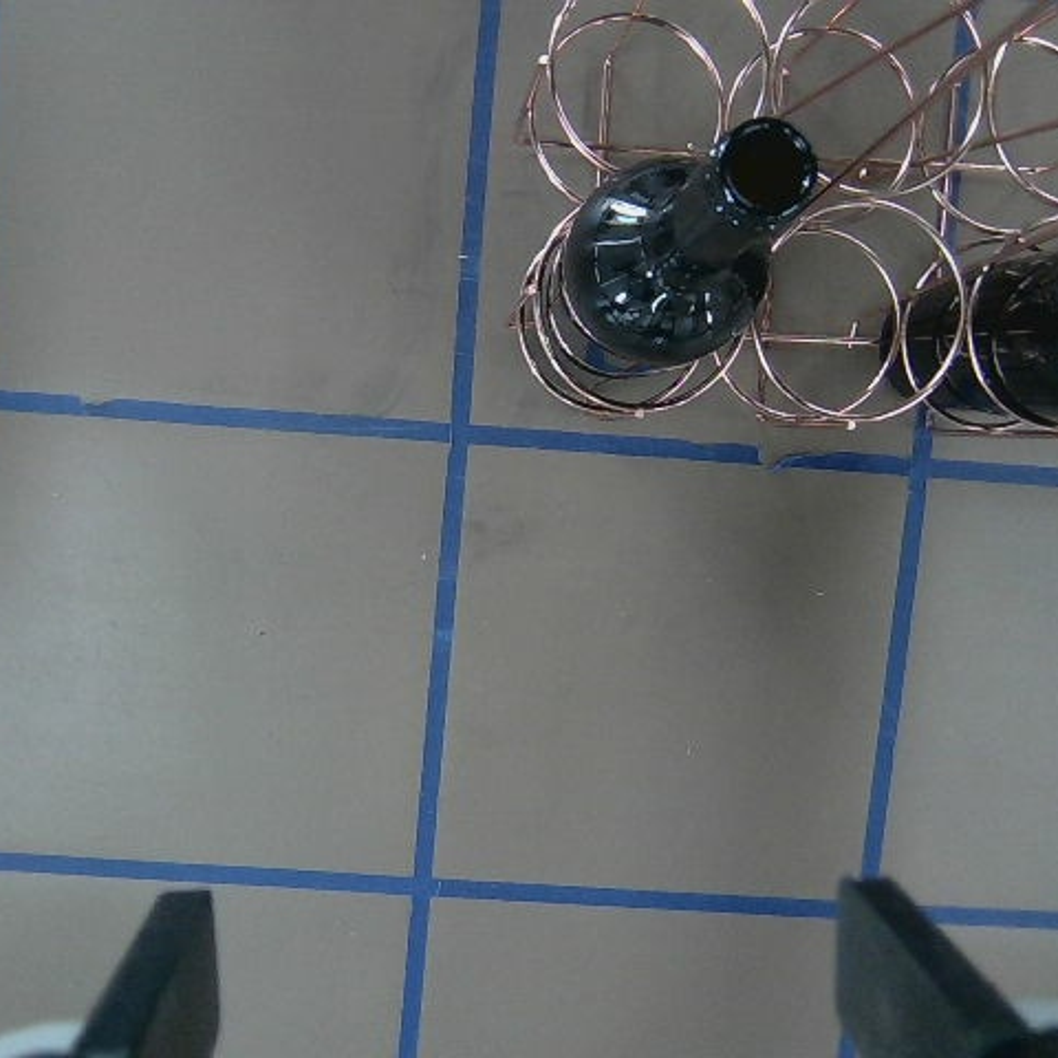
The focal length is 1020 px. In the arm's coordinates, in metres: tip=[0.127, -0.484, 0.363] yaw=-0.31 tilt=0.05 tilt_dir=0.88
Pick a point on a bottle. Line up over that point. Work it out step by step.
Bottle: pixel (666, 258)
Going straight down, the gripper lands at: (455, 611)
Offset right in the image ≈ 0.064 m
Offset up in the image ≈ 0.138 m
Image right, in the arm's axes = (cos(yaw), sin(yaw)) = (cos(-0.31), sin(-0.31)) = (0.952, -0.305)
Image up, in the arm's axes = (-sin(yaw), cos(yaw)) = (0.305, 0.952)
Move = offset right × image right + offset up × image up = 0.064 × (0.952, -0.305) + 0.138 × (0.305, 0.952) = (0.103, 0.112) m
New position = tip + move = (0.127, -0.484) + (0.103, 0.112) = (0.230, -0.372) m
Length of the move = √(0.103² + 0.112²) = 0.152 m
Lined up already (within 0.02 m)? 0.152 ≥ 0.02, so no
